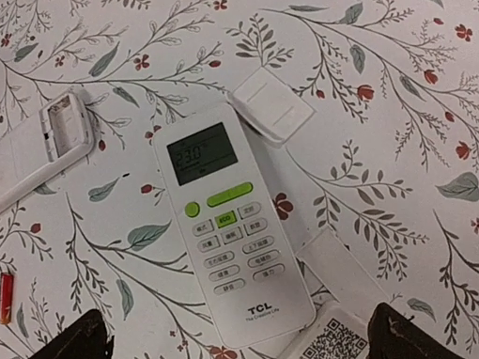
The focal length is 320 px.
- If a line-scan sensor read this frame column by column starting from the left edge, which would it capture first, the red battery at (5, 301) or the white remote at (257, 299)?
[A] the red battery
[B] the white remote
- A
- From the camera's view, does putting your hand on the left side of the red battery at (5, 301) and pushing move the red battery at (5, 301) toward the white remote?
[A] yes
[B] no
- A
